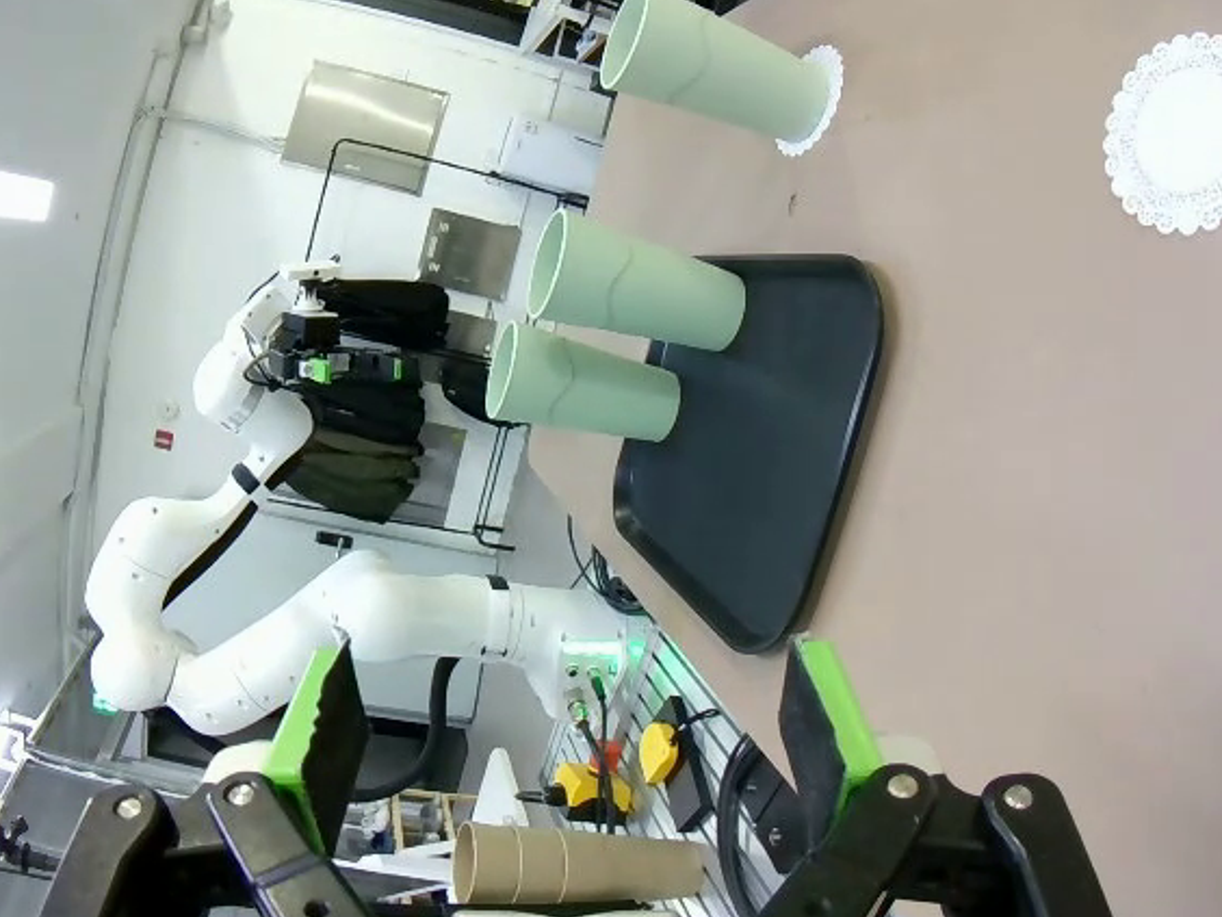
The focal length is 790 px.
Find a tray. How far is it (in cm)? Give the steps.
Pixel: (729, 504)
Edge pixels: (697, 611), (790, 256)
Size in the image = √((790 - 697)² + (611 - 256)²) = 367 px
Actual size ≈ 26.6 cm
Distance = focal length × actual size / size in the image = 790 × 26.6 / 367 = 57.3 cm
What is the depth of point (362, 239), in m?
4.180
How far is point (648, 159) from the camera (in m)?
0.905
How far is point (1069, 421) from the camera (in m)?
0.294
